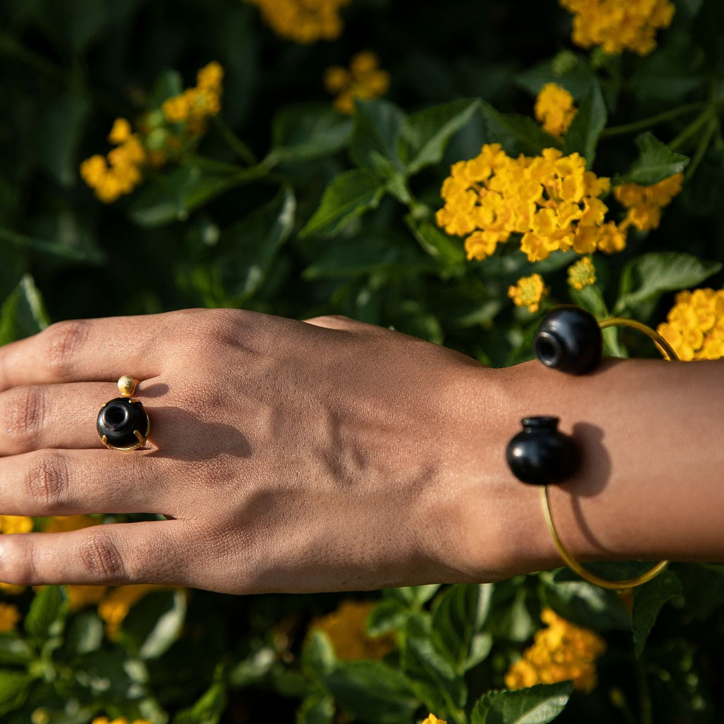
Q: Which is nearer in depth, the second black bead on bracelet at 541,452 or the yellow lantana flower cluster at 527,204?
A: the second black bead on bracelet
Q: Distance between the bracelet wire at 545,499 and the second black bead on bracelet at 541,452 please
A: 0.015 m
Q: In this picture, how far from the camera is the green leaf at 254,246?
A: 0.451 m
